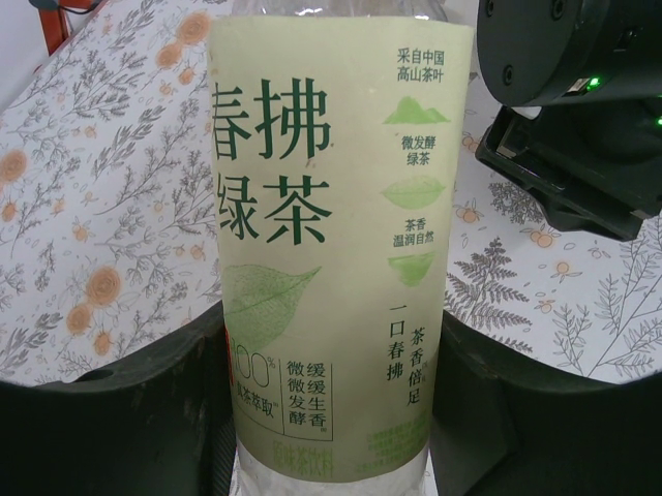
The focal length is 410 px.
Query: What distance is the tea bottle at (331, 259) from the camera at, in millimetres?
Result: 77 mm
Query: depth of the surface at (460, 477)
Answer in millimetres.
Result: 92 mm
Query: how far past the surface at (426, 202) is the surface at (103, 44), depth-wise
Answer in millimetres.
Result: 390 mm
Query: Which has the larger distance to the camera, the surface at (194, 372) or the surface at (644, 55)?
Result: the surface at (644, 55)
Query: For this image, determine the depth of the surface at (372, 236). Answer in millimetres.
Result: 77 mm
Query: What's the camera depth reading for the surface at (540, 55), in millimetres?
Result: 115 mm
